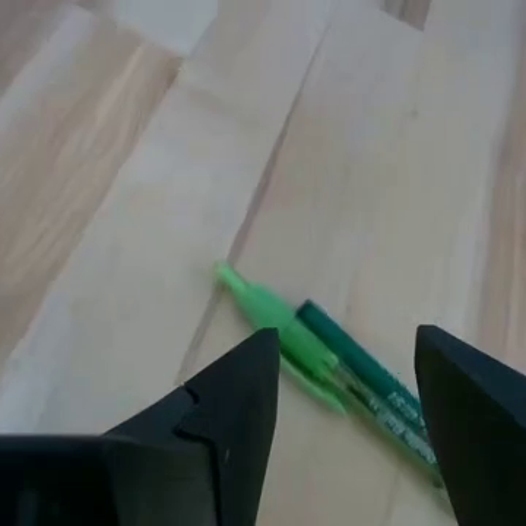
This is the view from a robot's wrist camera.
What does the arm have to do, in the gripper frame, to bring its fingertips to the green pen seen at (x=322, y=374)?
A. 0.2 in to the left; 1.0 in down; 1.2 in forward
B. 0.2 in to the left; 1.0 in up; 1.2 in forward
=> A
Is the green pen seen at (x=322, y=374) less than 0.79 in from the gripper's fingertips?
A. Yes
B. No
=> B
